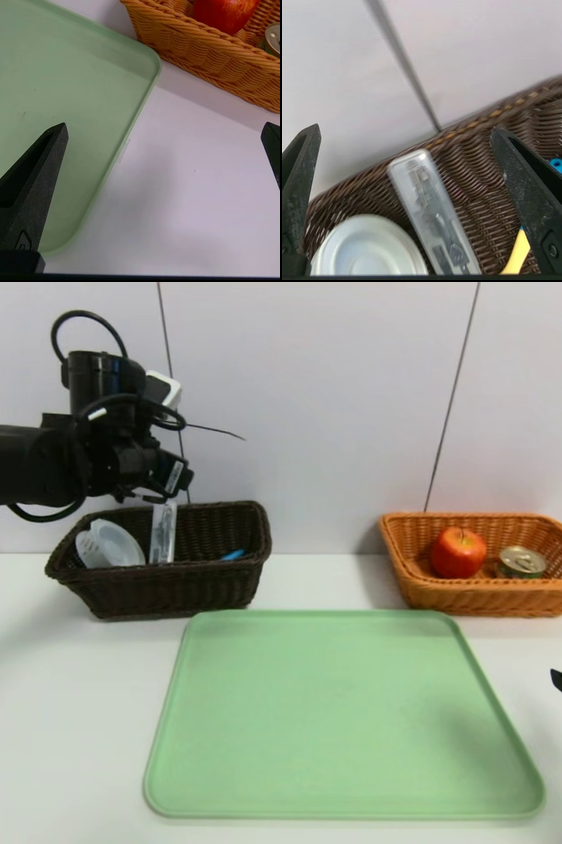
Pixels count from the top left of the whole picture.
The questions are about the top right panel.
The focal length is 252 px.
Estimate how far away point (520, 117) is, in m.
0.216
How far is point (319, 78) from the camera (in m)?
0.160
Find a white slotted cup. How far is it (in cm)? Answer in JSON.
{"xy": [366, 249], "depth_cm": 23.9}
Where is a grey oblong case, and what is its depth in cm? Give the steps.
Position in the image: (433, 213)
Edge pixels: (413, 227), (454, 208)
Span in pixels = sqrt((454 - 413)^2 + (227 - 208)^2) = 45 px
Real span ≈ 3.8 cm
Distance from the camera = focal length * real span / span in pixels = 252 * 3.8 / 45 = 21.3 cm
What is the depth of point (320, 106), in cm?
18.1
